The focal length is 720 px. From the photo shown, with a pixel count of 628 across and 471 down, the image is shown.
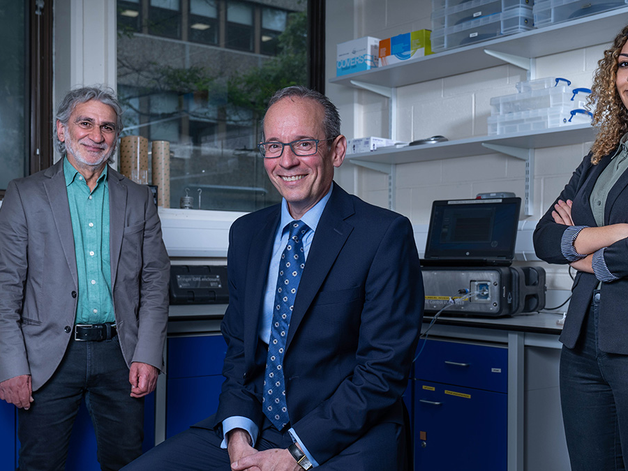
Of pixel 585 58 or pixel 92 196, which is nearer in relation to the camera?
pixel 92 196

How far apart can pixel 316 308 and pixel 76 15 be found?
238 centimetres

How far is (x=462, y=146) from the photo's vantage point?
10.6 ft

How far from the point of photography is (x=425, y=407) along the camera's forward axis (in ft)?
9.02

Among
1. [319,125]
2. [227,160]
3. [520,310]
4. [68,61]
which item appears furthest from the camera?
[227,160]

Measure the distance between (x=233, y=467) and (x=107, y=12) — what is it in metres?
2.63

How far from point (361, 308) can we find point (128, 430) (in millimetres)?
1082

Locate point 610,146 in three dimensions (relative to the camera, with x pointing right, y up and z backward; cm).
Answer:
(79, 24, -189)

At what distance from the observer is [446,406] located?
267cm

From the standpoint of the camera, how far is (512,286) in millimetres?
2706

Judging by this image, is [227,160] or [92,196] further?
[227,160]

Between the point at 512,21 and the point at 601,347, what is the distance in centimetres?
180

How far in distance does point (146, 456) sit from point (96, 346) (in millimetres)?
731

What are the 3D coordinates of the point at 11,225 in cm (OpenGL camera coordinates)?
(-88, 3, -211)

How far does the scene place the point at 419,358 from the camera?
2783mm

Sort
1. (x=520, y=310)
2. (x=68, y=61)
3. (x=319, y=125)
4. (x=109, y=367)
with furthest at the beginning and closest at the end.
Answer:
(x=68, y=61) > (x=520, y=310) > (x=109, y=367) > (x=319, y=125)

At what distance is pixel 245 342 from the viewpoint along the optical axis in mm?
1591

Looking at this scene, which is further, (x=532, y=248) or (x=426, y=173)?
(x=426, y=173)

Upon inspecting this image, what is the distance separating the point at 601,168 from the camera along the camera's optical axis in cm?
187

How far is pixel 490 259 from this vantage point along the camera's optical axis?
2.81 metres

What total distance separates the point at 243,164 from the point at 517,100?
1.60 metres

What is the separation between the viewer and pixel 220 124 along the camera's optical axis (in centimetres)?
391

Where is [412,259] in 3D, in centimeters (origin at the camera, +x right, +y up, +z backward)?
(21, -5, -154)
